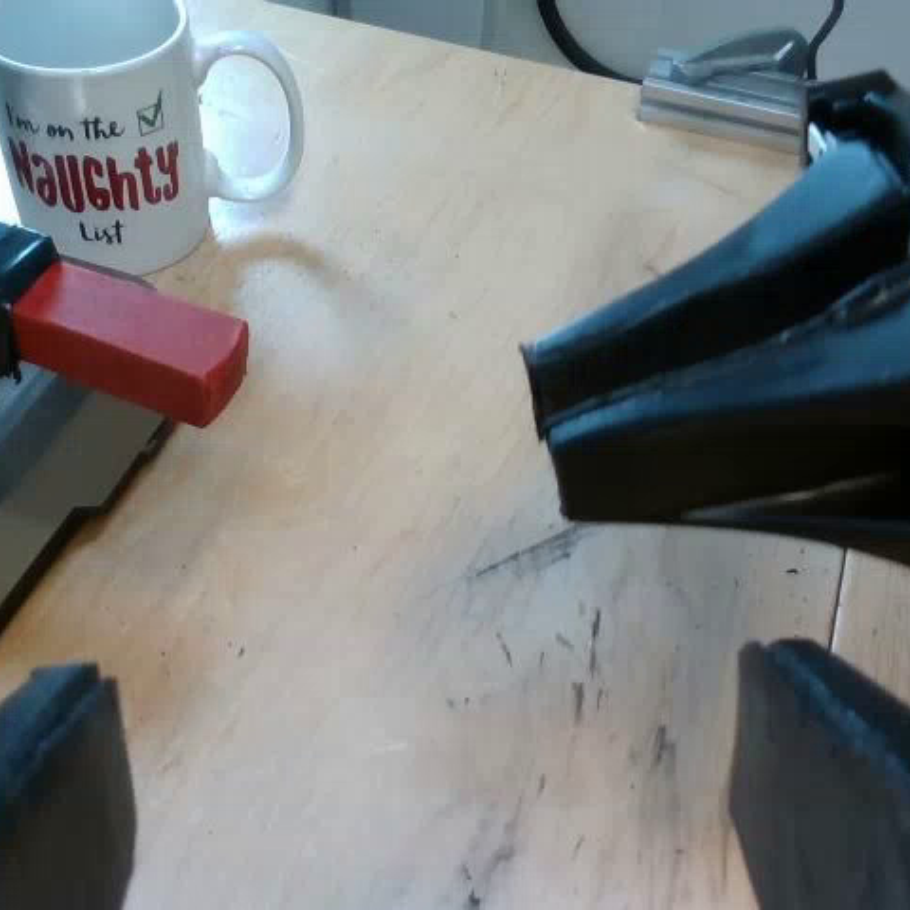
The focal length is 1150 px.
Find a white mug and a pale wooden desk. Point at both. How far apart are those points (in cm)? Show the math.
White mug: pixel (91, 133), depth ≈ 43.5 cm
Pale wooden desk: pixel (347, 512), depth ≈ 40.7 cm
Offset across the image ≈ 17.2 cm
Depth offset = 43.5 − 40.7 = 2.8 cm
Distance = √(offset across the image² + depth offset²) = √(17.2² + 2.8²) = 17.4 cm
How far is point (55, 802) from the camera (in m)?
0.099
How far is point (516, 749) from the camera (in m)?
0.348
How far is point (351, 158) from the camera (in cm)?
55.1
